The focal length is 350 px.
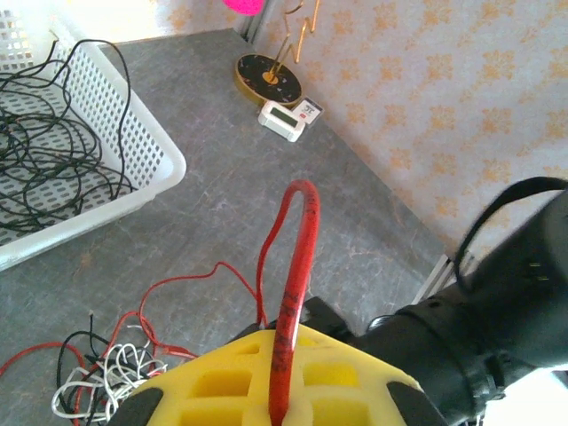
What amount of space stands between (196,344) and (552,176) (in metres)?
0.635

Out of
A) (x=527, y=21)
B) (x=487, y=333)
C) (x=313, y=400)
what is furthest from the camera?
(x=527, y=21)

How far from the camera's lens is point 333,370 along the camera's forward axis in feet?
0.232

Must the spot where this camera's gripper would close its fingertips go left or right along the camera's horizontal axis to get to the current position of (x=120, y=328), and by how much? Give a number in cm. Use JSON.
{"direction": "left", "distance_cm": 18.6}

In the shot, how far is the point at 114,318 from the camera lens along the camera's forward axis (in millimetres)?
405

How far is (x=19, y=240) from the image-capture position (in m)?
0.310

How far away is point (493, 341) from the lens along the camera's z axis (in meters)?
0.159

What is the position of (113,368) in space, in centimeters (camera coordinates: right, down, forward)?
(-18.0, 16.7, 37.4)

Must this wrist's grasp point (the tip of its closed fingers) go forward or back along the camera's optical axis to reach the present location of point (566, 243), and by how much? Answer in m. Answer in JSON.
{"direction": "forward", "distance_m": 0.024}

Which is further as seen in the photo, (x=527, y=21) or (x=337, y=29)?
(x=337, y=29)

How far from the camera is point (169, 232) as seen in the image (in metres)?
0.490

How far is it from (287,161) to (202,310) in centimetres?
33.0

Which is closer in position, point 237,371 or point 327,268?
point 237,371

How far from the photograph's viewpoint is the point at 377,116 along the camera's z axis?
0.759 meters

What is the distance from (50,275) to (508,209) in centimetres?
75.6

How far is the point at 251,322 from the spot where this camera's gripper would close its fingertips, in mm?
396

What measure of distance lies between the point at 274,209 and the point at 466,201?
409mm

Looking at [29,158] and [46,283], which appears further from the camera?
[29,158]

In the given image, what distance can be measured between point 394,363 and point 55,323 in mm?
373

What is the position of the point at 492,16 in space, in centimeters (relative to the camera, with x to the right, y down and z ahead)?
(34.3, -31.9, 55.8)

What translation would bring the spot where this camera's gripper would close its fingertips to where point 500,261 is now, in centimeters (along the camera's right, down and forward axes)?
(9.0, -1.5, 4.9)

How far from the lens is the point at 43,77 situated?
52.0 centimetres

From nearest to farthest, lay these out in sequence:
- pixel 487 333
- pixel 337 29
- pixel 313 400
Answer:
1. pixel 313 400
2. pixel 487 333
3. pixel 337 29

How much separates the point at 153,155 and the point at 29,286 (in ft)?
0.674

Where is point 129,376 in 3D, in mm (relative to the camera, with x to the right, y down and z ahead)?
(-165, 179, 380)

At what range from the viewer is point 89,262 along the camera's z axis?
1.397 ft

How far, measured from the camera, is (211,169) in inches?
22.83
